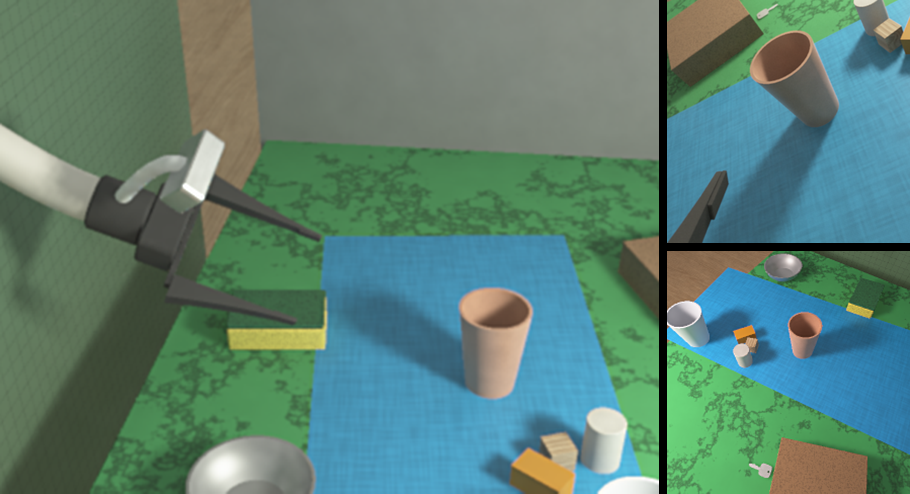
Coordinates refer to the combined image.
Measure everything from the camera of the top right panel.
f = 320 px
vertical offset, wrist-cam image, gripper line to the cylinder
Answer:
Up 3 cm.
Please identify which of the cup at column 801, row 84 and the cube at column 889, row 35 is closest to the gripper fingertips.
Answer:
The cup.
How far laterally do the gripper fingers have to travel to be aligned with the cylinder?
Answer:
Right 6 cm.
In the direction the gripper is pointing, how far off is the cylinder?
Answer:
29 cm.
